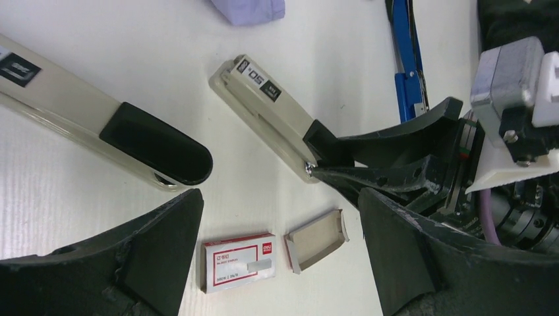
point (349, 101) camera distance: 34.3 centimetres.
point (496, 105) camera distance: 13.0 centimetres.
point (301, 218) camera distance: 29.6 centimetres.
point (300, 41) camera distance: 29.9 centimetres.
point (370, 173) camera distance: 21.8 centimetres.
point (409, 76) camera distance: 39.0 centimetres.
